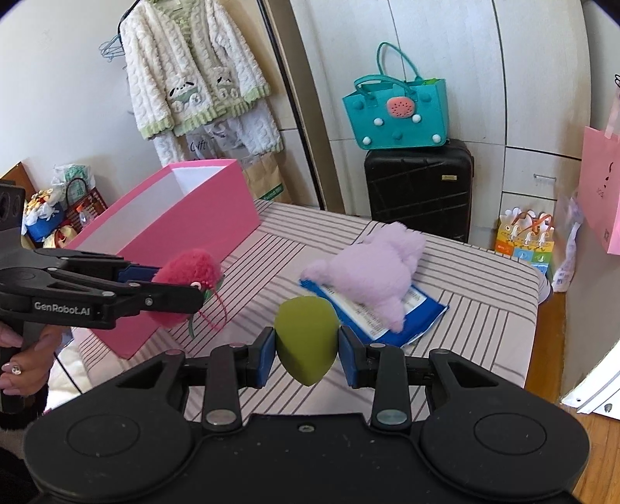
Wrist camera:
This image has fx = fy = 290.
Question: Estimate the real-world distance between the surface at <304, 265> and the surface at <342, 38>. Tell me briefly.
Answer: I'd say 36.0 in.

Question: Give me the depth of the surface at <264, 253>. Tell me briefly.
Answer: 14.9 in, roughly.

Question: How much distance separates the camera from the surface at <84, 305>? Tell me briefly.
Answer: It's roughly 4.5 in from the lens.

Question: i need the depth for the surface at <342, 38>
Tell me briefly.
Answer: Maybe 30.1 in.

